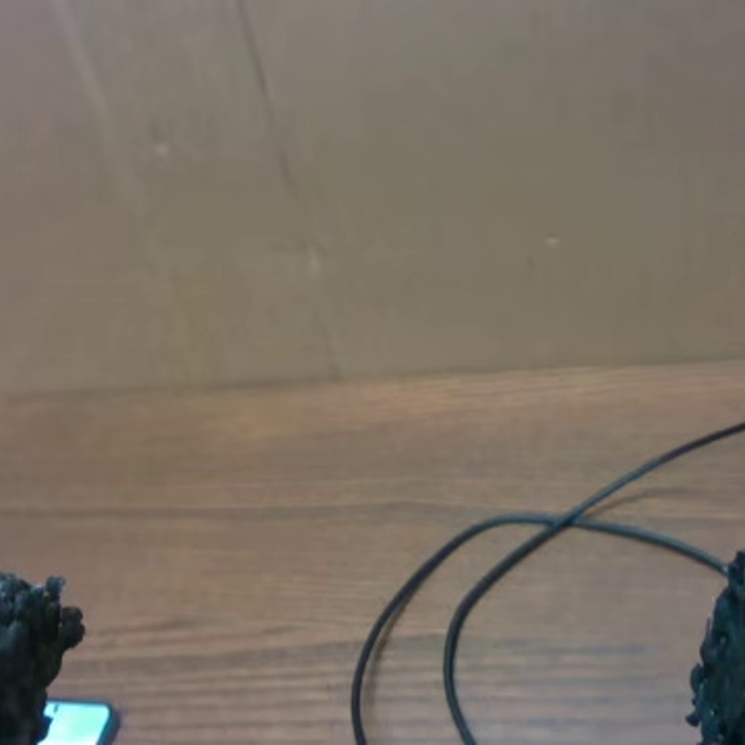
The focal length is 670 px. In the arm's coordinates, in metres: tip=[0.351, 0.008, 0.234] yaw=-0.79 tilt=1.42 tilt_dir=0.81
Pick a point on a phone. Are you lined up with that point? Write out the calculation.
Phone: at (77, 712)
Spot straight below the gripper: below the image
Gap right in the image ≈ -0.216 m
Gap up in the image ≈ 0.140 m
Image right, in the arm's axes = (cos(yaw), sin(yaw)) = (cos(-0.79), sin(-0.79)) = (0.704, -0.710)
Image up, in the arm's axes = (-sin(yaw), cos(yaw)) = (0.710, 0.704)
Move = gap right × image right + gap up × image up = -0.216 × (0.704, -0.710) + 0.140 × (0.710, 0.704) = (-0.053, 0.252) m
New position = tip + move = (0.351, 0.008) + (-0.053, 0.252) = (0.298, 0.260) m
Length of the move = √((-0.053)² + 0.252²) = 0.258 m
Lined up (within 0.02 m)? 0.258 ≥ 0.02, so no
